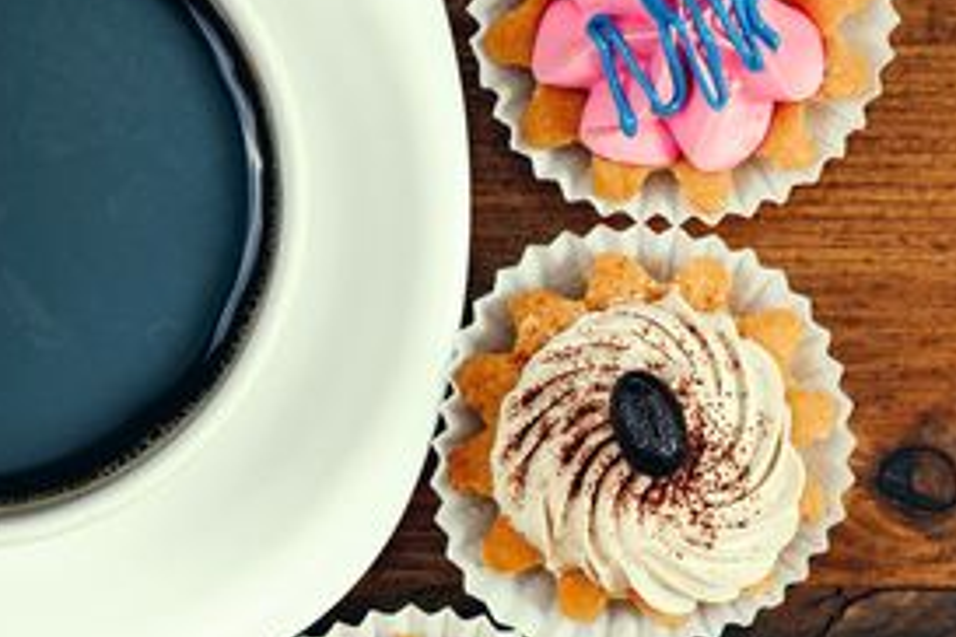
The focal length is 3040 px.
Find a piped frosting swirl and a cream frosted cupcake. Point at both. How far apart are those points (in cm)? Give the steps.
Piped frosting swirl: at (628, 502), depth: about 44.5 cm
Cream frosted cupcake: at (639, 442), depth: about 44.1 cm
Offset in the image plane: about 0.9 cm
Depth offset = 44.5 - 44.1 = 0.4 cm
Total distance = sqrt(offset in the image plane^2 + depth offset^2) = sqrt(0.9^2 + 0.4^2) = 1.0 cm
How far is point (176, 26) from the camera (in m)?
0.391
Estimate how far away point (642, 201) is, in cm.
45.9
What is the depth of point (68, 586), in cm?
40.6
